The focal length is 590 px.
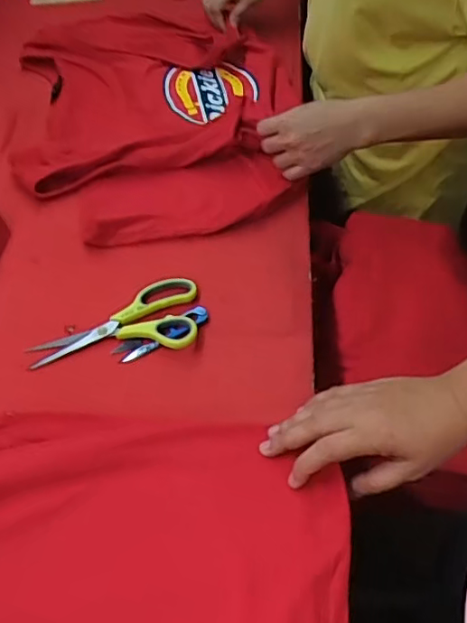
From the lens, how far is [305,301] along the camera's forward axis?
0.64m

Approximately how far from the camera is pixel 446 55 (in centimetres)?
69.7

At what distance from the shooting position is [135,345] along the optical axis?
615 mm

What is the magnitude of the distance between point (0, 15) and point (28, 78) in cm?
21.1

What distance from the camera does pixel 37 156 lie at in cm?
75.8

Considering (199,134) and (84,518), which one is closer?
(84,518)

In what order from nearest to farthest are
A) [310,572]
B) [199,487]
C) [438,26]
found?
[310,572] < [199,487] < [438,26]

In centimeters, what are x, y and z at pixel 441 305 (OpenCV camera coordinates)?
(25.3, -0.7, 71.8)

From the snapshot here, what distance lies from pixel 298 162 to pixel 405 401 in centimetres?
32.7

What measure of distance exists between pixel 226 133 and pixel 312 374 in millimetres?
339

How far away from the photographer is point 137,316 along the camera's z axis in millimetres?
628

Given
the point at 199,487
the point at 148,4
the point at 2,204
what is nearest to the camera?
the point at 199,487

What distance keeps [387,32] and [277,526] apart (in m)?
0.56

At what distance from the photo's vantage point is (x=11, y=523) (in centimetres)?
49.6

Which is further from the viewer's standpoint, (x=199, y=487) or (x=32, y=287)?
(x=32, y=287)

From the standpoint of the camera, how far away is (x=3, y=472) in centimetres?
51.7

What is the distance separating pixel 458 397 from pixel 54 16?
2.966 feet

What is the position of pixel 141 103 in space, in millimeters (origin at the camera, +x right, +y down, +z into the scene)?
(-133, -301, 846)

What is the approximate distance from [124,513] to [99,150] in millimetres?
471

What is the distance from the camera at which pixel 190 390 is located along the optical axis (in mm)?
584

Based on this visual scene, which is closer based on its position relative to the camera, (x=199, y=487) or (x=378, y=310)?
(x=199, y=487)

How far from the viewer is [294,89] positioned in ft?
2.79

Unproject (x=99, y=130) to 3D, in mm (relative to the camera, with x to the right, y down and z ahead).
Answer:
(-181, -245, 794)
